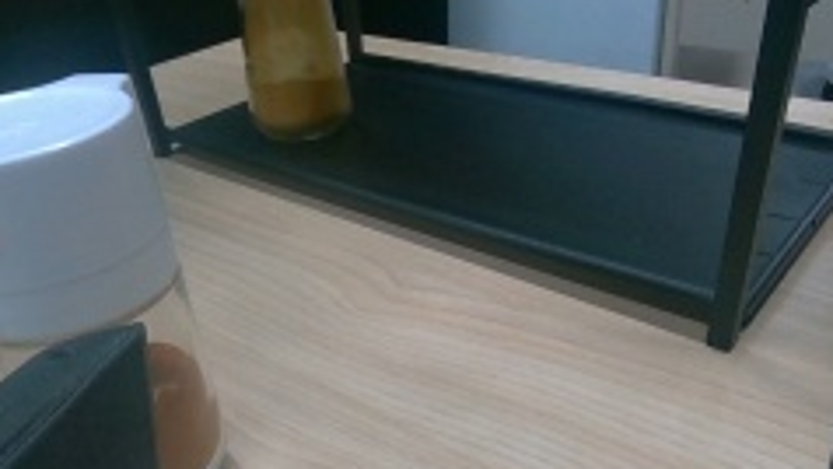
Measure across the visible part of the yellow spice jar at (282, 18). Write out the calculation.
True size ≈ 5.6 cm
Edges: (243, 24), (330, 11)
Size in pixels = √((330 − 243)² + (24 − 11)²) = 88 px
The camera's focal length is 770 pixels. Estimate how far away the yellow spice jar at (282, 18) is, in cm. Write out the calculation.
Distance = focal length × true size / size in pixels = 770 × 5.6 / 88 = 49.0 cm
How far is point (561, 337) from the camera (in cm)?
32.1
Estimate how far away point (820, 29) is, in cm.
152.2
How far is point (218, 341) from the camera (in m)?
0.34
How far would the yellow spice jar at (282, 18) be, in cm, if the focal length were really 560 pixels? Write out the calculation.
Distance = focal length × true size / size in pixels = 560 × 5.6 / 88 = 35.6 cm
